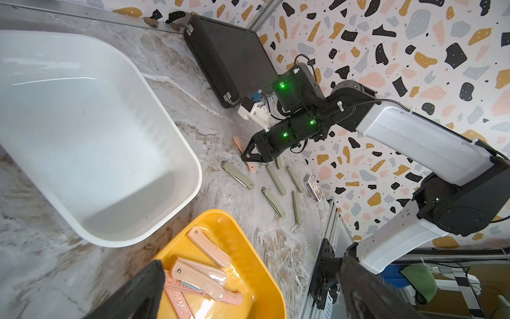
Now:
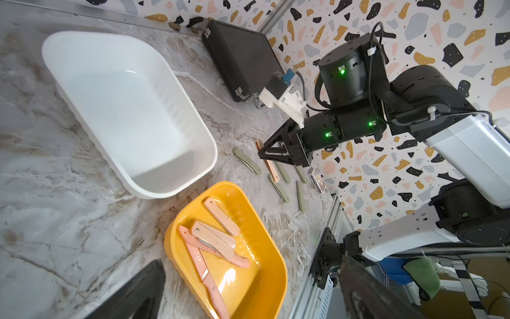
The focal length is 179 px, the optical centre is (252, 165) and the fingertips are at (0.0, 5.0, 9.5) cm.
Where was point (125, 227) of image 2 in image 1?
[83, 281]
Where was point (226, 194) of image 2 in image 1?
[215, 221]
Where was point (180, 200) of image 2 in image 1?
[158, 234]
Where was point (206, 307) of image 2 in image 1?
out of view
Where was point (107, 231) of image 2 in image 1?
[57, 292]
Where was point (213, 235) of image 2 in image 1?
[199, 273]
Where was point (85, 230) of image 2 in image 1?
[23, 296]
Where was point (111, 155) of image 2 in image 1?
[53, 198]
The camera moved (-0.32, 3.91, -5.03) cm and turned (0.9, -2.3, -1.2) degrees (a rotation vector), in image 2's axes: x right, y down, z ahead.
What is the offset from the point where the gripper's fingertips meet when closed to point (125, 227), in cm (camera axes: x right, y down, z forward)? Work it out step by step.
In image 1: (83, 281)
Lens distortion: small
Without the rotation = (83, 281) rotated by (-0.9, 2.3, 1.2) degrees = (92, 277)
Shift in y = 277 − 227 = 50 px
Pixels from centre = 277 − 165 = 112 px
Depth = (focal length × move down − pixels from centre × move ahead) / shift = (179 × 3.91 − 112 × (-5.03)) / 50 = (699.89 − (-563.36)) / 50 = 1263.25 / 50 = 25.3 cm
Right of the camera ≈ -18.0 cm
Down from the camera ≈ 8.0 cm
From the fingertips = (right, down, depth) − fingertips = (-18.0, 8.0, 25.3) − (0.0, 5.0, 9.5) = (-18.0, 3.0, 15.8) cm
Would the fingertips close on that exact spot? no
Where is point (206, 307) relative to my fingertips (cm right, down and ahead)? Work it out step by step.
In image 1: out of view, so can't triangulate
Depth ≈ 25.7 cm
Right of the camera ≈ -6.5 cm
Down from the camera ≈ 19.0 cm
From the fingertips = (right, down, depth) − fingertips = (-6.5, 19.0, 25.7) − (0.0, 5.0, 9.5) = (-6.5, 14.0, 16.2) cm
Would the fingertips close on that exact spot? no
